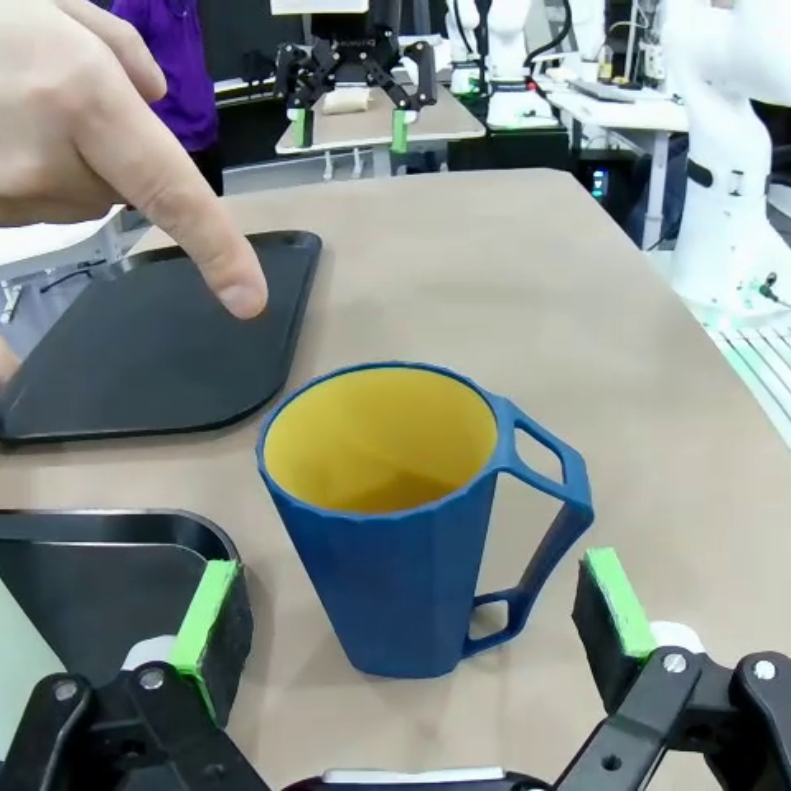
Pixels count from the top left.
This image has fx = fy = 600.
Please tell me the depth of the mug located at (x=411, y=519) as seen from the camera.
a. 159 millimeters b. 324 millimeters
a. 159 millimeters
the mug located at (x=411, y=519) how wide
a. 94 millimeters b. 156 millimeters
a. 94 millimeters
